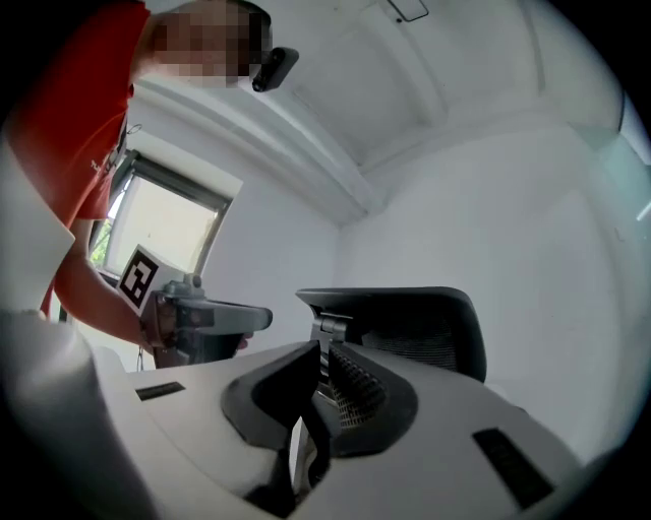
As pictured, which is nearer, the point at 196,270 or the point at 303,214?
the point at 196,270

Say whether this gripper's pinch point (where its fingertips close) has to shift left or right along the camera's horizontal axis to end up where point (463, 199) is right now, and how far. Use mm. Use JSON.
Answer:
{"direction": "right", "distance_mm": 1113}

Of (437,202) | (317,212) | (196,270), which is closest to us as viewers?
(196,270)

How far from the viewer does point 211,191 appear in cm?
101.8

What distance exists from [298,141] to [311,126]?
6.57 inches

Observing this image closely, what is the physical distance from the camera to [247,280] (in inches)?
35.98

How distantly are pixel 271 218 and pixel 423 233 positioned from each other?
1218 mm

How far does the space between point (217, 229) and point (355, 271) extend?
1253 mm

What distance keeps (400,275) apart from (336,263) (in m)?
0.690

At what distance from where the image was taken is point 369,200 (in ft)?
4.520

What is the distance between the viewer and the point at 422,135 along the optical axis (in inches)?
55.58

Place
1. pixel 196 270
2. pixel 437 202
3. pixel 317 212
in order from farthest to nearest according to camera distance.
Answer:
pixel 317 212 > pixel 437 202 > pixel 196 270

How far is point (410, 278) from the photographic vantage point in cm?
108.4

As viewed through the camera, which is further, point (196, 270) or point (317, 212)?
point (317, 212)

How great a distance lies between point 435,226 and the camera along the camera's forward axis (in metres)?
1.065

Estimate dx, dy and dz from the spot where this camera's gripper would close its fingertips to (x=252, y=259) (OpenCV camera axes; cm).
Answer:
(-48.0, -5.0, 85.6)

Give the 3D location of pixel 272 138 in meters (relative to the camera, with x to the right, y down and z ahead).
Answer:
(-0.369, -0.824, 0.858)

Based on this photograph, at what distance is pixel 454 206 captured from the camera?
99.4 cm

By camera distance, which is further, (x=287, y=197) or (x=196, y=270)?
(x=287, y=197)

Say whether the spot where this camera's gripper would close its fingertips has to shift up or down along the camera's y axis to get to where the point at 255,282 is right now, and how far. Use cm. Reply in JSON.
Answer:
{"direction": "down", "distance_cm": 10.4}

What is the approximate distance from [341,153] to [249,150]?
689 mm

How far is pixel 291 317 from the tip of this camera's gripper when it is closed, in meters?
1.107

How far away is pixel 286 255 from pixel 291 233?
0.660ft

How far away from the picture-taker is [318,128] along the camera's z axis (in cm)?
82.8

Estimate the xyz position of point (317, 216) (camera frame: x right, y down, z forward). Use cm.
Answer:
(-8.4, -43.1, 153.0)

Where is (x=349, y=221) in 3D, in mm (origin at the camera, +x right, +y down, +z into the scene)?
(265, -425, 1712)

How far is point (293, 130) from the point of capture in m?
0.849
